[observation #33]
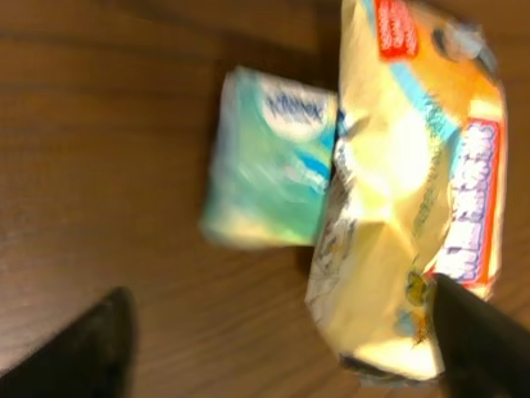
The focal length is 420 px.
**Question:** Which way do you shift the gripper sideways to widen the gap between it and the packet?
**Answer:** left

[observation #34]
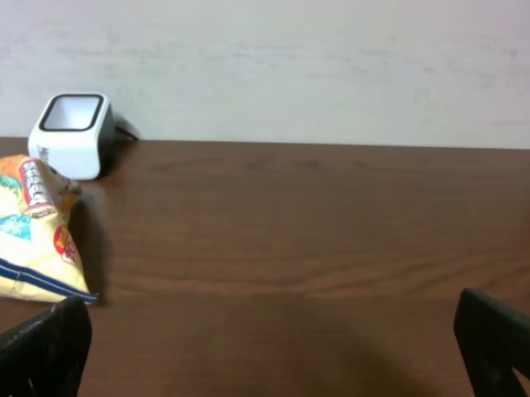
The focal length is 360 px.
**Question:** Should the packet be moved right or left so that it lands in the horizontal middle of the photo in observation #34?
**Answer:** right

